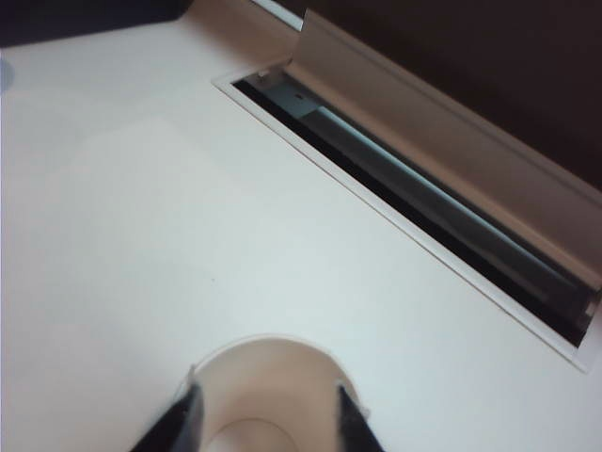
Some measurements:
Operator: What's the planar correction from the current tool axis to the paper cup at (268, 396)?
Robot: The gripper should go 1.1 centimeters left and 10.0 centimeters down.
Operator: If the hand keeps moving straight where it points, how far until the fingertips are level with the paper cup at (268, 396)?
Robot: The paper cup at (268, 396) is 7.2 centimeters ahead.
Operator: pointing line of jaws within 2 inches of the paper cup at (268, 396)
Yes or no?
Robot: no
